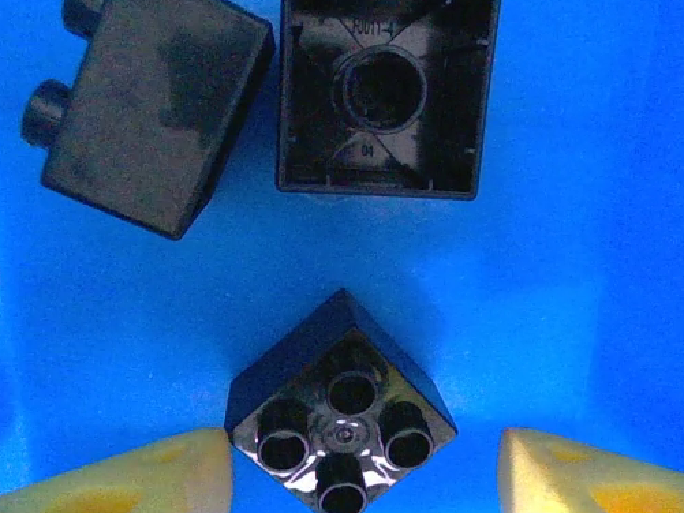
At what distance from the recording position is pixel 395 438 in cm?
9.7

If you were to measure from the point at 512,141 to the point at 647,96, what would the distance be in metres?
0.029

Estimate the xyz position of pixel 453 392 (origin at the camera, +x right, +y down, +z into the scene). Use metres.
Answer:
(0.026, 0.031, 0.122)

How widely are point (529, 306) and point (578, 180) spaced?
2.9 centimetres

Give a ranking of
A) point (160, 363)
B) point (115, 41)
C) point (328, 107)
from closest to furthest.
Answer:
point (115, 41)
point (328, 107)
point (160, 363)

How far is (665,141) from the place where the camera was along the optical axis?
10.1 centimetres

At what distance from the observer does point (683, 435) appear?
0.095m

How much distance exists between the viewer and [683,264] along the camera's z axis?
96mm

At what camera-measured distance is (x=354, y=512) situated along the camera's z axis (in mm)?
99

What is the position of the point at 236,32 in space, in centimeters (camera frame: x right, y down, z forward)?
(-1.3, -2.8, 6.8)

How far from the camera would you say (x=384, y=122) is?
8.5cm

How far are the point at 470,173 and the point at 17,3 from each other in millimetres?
81

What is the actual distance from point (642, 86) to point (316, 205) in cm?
7.0

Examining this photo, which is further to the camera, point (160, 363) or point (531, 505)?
point (160, 363)

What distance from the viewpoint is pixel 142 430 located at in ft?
0.379

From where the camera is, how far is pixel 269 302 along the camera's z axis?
0.364 feet

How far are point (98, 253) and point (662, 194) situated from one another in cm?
11.0

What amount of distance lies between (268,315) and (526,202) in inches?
2.31

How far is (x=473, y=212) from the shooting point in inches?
4.34

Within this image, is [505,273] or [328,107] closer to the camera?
[328,107]

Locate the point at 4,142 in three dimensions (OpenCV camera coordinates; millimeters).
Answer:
(-60, -20, 97)

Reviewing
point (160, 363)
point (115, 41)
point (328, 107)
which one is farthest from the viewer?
point (160, 363)
